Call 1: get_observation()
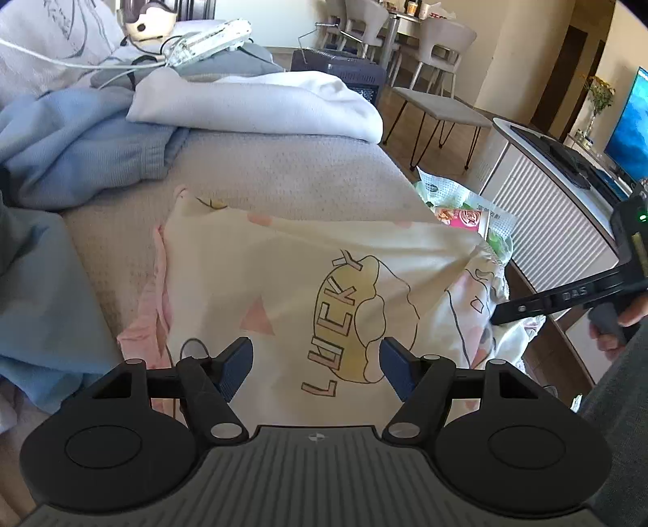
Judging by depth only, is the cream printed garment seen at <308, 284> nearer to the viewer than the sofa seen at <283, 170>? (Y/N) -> Y.
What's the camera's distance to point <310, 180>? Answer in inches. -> 12.3
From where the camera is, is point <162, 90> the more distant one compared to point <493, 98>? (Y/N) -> N.
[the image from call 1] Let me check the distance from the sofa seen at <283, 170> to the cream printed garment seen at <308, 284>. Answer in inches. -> 6.3
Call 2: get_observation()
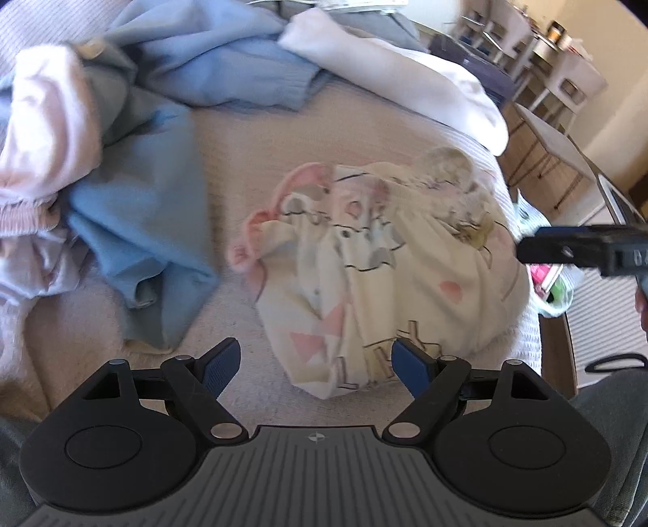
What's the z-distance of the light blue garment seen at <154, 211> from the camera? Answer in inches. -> 6.8
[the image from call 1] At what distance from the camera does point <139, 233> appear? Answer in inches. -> 9.4
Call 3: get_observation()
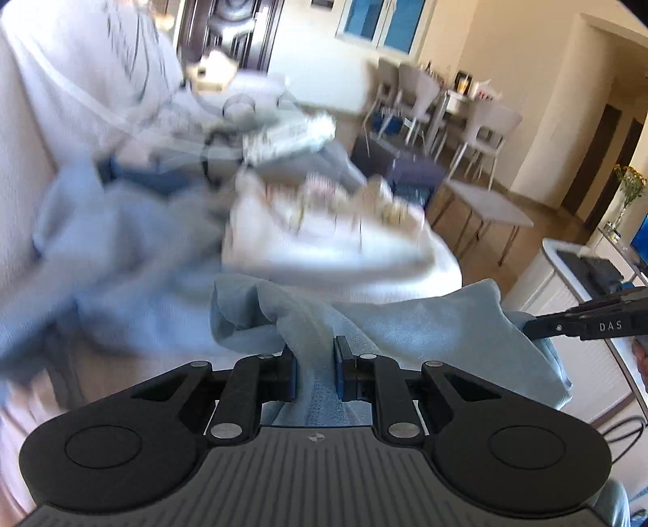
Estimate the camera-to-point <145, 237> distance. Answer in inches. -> 10.1
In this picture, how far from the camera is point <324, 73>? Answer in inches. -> 112.0
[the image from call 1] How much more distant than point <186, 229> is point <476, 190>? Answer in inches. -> 19.3
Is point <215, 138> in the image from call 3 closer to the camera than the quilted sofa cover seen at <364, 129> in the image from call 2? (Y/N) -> N.
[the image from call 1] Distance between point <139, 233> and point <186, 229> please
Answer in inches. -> 2.7
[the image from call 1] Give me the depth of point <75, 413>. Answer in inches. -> 2.1
